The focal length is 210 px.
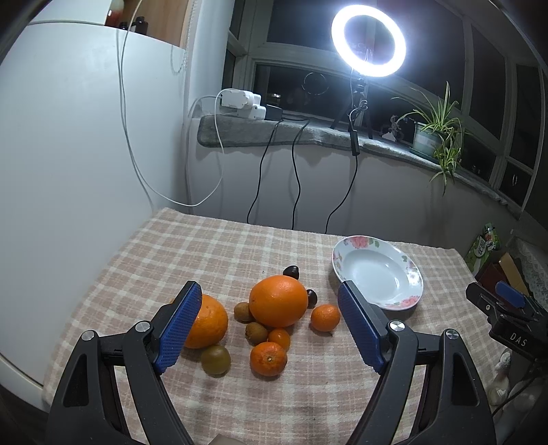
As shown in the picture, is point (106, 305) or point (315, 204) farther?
point (315, 204)

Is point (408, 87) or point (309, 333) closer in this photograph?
point (309, 333)

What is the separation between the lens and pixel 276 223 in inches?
25.39

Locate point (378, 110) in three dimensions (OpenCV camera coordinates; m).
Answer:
(0.665, -0.720, 1.016)

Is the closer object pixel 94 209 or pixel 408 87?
pixel 94 209

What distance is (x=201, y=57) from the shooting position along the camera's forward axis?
435 mm

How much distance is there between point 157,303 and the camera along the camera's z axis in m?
0.245

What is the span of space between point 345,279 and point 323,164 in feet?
1.122

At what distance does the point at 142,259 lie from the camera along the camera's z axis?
30.8cm

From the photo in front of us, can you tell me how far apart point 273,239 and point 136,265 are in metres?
0.254

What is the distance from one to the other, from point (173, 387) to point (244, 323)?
12.3cm

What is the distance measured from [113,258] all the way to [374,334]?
38.6 cm

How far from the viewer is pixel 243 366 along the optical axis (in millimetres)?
195

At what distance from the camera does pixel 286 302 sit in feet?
0.722

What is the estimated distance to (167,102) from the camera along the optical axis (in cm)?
38.3

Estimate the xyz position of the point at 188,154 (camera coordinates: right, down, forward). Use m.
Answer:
(-0.231, -0.208, 0.542)

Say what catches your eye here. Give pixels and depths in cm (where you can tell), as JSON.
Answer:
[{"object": "empty floral plate", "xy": [378, 277], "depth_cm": 32.8}, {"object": "white cabinet", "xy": [69, 154]}, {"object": "ring light", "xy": [368, 41]}]

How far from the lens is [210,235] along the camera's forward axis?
0.386m
